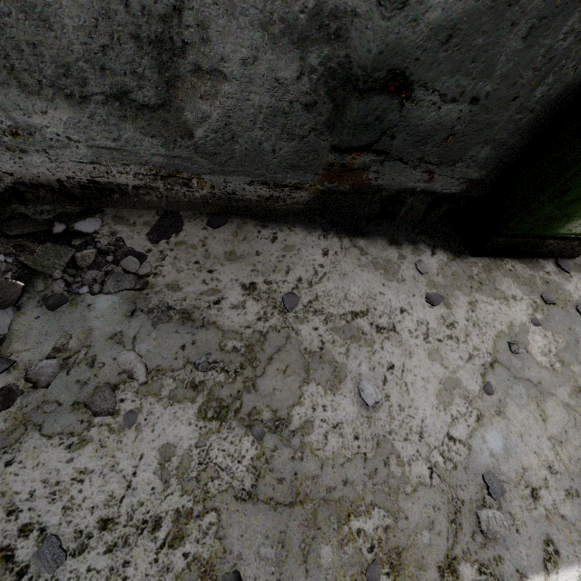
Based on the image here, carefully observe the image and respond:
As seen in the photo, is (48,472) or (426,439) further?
(426,439)

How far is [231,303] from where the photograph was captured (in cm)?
244

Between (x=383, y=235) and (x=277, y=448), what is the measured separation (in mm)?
2304

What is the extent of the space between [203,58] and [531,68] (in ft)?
7.37

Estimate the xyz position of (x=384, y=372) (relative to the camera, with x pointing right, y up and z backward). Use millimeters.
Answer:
(759, -664, -2348)

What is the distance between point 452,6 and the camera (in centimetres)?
171

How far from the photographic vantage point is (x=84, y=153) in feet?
7.41

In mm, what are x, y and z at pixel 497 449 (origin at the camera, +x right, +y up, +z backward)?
(1550, -1195, -2180)

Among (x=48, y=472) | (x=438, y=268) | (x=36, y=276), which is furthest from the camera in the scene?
(x=438, y=268)

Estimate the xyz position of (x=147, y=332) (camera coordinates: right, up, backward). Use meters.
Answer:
(-1.09, -0.32, -2.21)

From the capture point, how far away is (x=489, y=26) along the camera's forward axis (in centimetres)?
181

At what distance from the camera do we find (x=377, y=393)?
2215 millimetres

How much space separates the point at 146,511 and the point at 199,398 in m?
0.66

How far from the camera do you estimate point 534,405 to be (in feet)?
7.91

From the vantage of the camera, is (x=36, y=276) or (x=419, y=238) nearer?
(x=36, y=276)

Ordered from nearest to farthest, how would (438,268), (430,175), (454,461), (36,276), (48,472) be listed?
(48,472)
(454,461)
(36,276)
(430,175)
(438,268)

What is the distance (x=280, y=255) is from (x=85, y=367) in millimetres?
1753

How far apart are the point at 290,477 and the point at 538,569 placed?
1677 mm

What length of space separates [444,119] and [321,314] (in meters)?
1.84

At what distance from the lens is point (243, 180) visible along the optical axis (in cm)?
262

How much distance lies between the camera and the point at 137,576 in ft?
5.08

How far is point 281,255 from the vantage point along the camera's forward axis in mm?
2779

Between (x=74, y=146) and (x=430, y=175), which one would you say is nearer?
(x=74, y=146)
